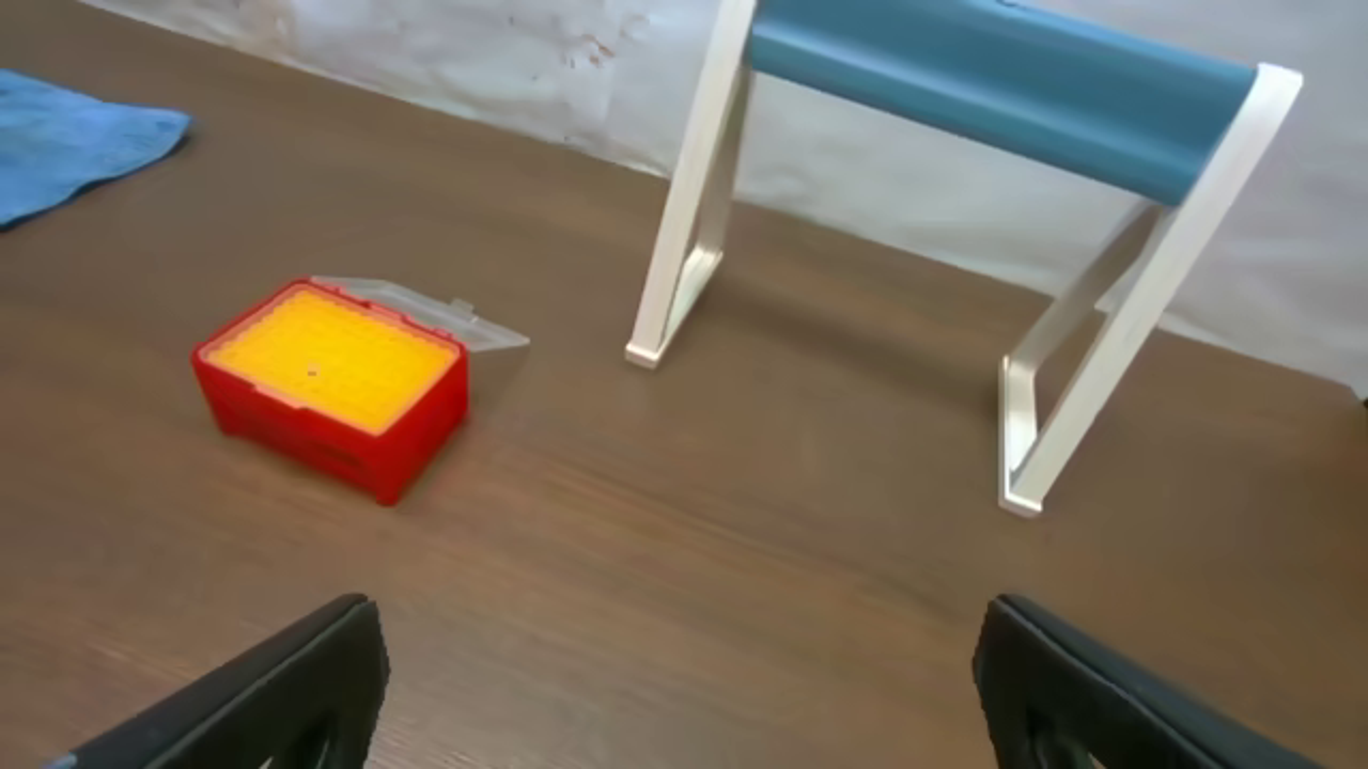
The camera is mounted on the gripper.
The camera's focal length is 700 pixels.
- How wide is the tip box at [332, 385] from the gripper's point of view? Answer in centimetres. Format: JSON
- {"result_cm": 13.9}
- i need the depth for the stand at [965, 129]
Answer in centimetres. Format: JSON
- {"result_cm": 40.0}
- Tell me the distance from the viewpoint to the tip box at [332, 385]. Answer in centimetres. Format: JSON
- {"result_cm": 37.9}
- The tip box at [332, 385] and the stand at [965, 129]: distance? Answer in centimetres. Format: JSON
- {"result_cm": 38.3}
